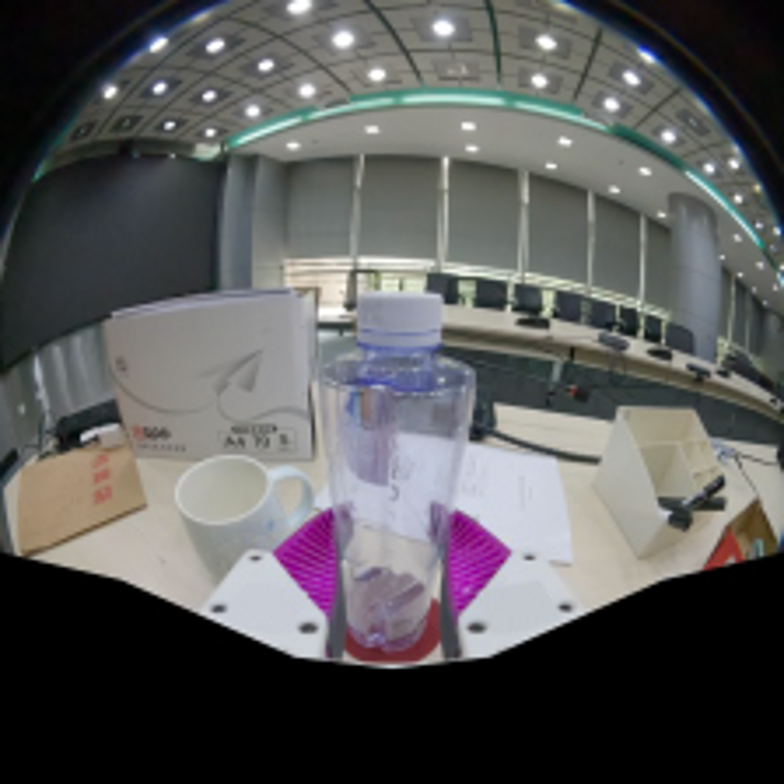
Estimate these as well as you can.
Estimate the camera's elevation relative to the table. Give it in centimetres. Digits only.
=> 24.6
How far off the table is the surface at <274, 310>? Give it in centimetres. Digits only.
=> 20.1
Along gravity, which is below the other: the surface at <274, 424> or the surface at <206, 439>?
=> surface at <206, 439>
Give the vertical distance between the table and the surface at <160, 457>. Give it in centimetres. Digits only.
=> 0.0
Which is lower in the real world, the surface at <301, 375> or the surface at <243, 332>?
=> surface at <301, 375>
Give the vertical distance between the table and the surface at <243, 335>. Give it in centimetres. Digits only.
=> 17.5
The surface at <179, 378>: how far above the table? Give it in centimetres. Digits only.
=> 12.6
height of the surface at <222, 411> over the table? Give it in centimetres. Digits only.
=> 7.9
